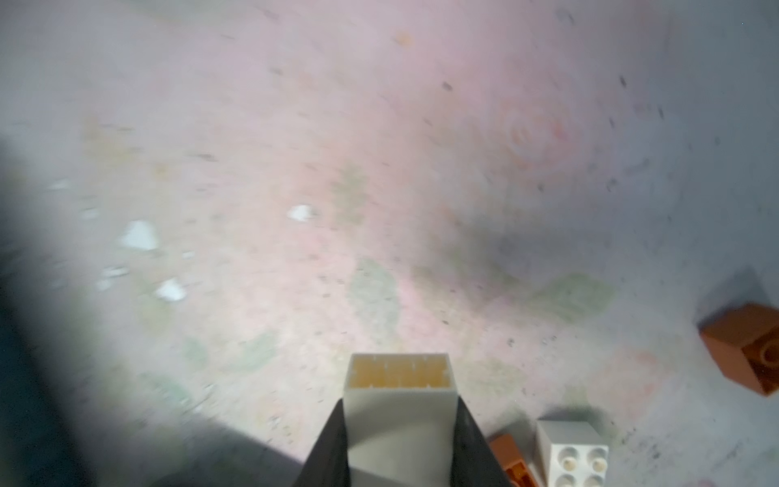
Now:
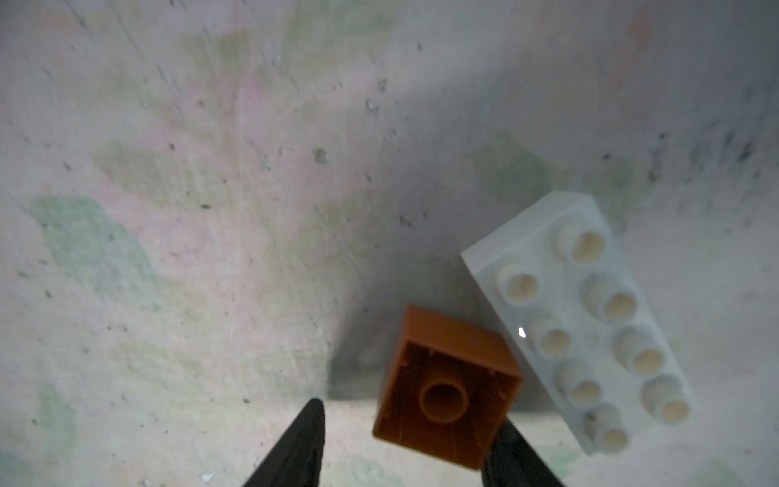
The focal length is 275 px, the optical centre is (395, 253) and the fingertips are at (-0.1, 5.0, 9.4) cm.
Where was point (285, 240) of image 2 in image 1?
[468, 361]
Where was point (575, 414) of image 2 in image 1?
out of view
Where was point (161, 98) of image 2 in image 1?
[465, 272]
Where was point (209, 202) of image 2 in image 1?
[449, 322]
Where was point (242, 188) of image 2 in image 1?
[468, 328]
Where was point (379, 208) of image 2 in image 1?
[518, 378]
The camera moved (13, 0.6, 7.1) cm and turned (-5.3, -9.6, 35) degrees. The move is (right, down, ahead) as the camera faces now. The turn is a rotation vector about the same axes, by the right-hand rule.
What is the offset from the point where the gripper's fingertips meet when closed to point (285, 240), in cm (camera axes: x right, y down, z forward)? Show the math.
Same point in image 1: (468, 361)
Lens distortion: small
Corrected for the turn = (468, 361) rotated by (5.3, 9.6, -35) degrees = (560, 263)
Parallax in x = 560 − 285 = 275 px
Pixels from centre = 560 − 395 = 165 px
Depth = (focal length × move right − pixels from centre × move ahead) / parallax = (275 × 13 − 165 × 7.1) / 275 = (3575 − 1171.5) / 275 = 2403.5 / 275 = 8.7 cm
Right of the camera = (x − centre x) × depth / focal length = (285 − 395) × 8.7 / 275 = -3.5 cm
Down from the camera = (y − centre y) × depth / focal length = (240 − 253) × 8.7 / 275 = -0.4 cm
Offset = (right, down, depth) − fingertips = (-3.5, -0.4, 8.7) − (-0.1, 5.0, 9.4) = (-3.4, -5.4, -0.7) cm
Between the fingers? no
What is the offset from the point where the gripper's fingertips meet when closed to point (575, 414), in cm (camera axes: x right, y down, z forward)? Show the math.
Same point in image 1: out of view, so can't triangulate
Estimated depth ≈ 7.4 cm
Right of the camera ≈ 4.9 cm
Down from the camera ≈ 4.0 cm
Offset = (right, down, depth) − fingertips = (4.9, 4.0, 7.4) − (-0.1, 5.0, 9.4) = (5.0, -1.0, -2.0) cm
Between the fingers? maybe
